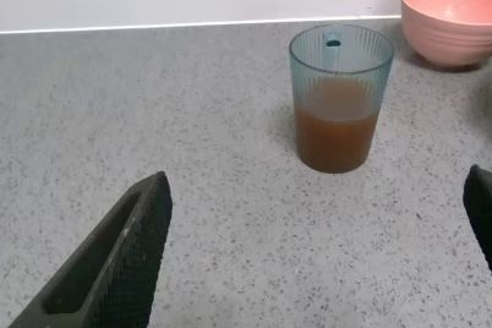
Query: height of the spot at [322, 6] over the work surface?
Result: 0.020 m
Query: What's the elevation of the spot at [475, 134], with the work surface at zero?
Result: 0.000 m
